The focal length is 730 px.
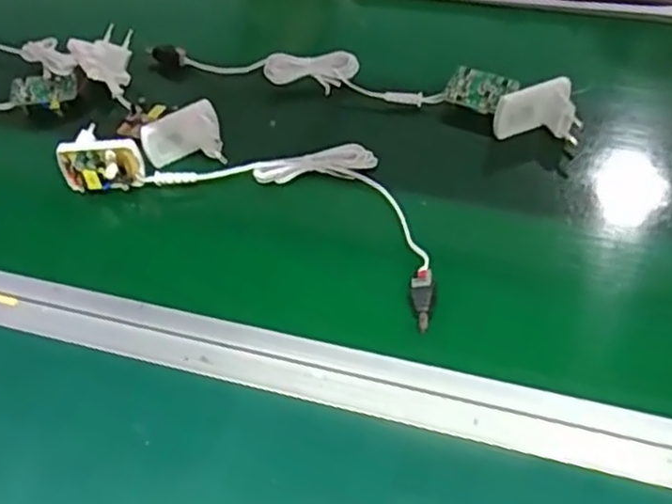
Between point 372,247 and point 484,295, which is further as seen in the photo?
point 484,295

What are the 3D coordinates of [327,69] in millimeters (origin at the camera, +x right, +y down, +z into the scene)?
(-7, -155, 616)

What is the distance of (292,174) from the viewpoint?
55.0 cm

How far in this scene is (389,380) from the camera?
42.9 centimetres

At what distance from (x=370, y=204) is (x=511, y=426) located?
0.710 ft

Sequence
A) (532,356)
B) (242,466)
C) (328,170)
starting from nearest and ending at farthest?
(242,466) < (328,170) < (532,356)

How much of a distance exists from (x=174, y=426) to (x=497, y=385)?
187mm

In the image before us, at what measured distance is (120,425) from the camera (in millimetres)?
415

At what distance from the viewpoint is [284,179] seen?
550 millimetres

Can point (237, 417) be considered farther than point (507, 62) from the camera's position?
No

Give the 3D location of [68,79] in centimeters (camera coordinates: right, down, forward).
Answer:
(-23.6, -15.2, 64.3)

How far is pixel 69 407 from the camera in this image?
42.2 cm

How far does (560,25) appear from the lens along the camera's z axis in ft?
2.29

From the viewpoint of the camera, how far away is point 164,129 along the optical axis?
21.91 inches

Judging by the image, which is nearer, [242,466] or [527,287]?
[242,466]

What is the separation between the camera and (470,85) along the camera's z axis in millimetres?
585

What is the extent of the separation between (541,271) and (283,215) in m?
0.28

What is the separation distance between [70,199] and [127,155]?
68 mm

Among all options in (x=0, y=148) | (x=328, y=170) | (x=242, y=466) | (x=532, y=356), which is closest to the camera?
(x=242, y=466)

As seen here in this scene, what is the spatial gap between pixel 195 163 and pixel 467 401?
29.9 centimetres

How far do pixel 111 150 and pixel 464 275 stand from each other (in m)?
0.35

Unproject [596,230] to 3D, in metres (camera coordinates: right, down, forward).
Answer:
(0.247, -0.020, 0.684)

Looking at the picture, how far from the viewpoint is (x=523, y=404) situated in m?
0.41
